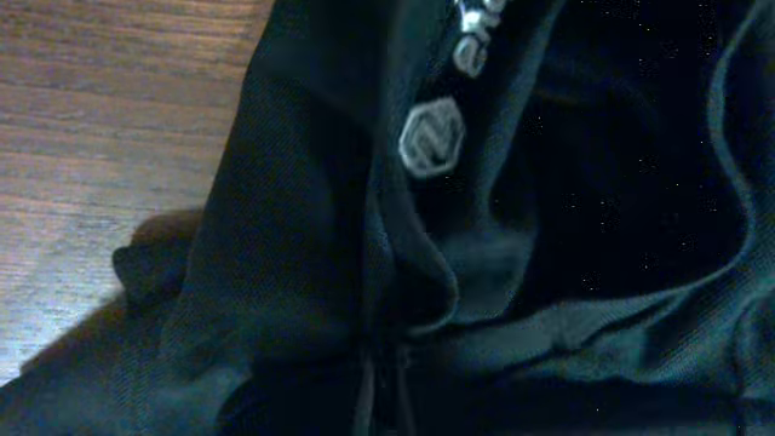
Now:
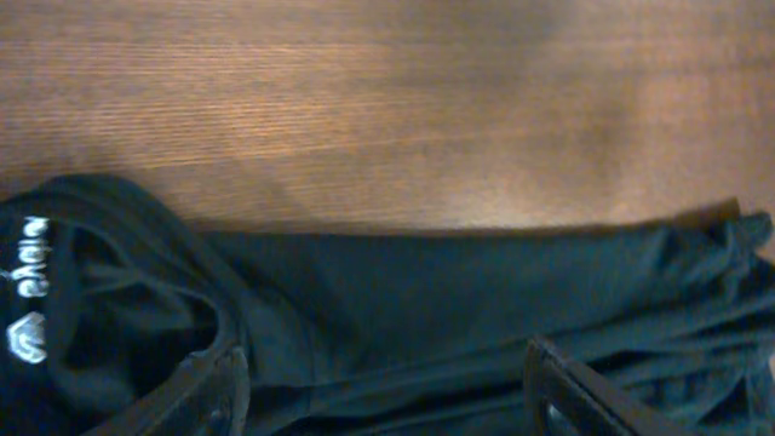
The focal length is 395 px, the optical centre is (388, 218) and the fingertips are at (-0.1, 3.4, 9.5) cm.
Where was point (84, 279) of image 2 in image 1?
[543, 67]
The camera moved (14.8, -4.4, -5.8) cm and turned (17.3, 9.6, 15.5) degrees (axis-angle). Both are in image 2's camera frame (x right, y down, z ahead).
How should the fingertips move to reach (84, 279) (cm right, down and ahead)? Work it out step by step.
Match in image 1: (543, 67)
Lens distortion: small
With the camera's turn undone = (543, 67) rotated by (-17.3, -9.6, -15.5) degrees = (438, 172)
Shift in x = 438 - 84 = 354 px
Pixels from centre = 438 - 388 = 50 px
Depth = (focal length * move right - pixels from centre * move ahead) / shift = (395 * 14.8 - 50 * (-5.8)) / 354 = (5846 - (-290)) / 354 = 6136 / 354 = 17.3 cm
Right of the camera ~ -13.5 cm
Down from the camera ~ 2.7 cm
From the fingertips = (right, down, depth) - fingertips = (-13.5, 2.7, 17.3) - (-0.1, 3.4, 9.5) = (-13.4, -0.7, 7.8) cm
Would the fingertips close on that exact spot? no
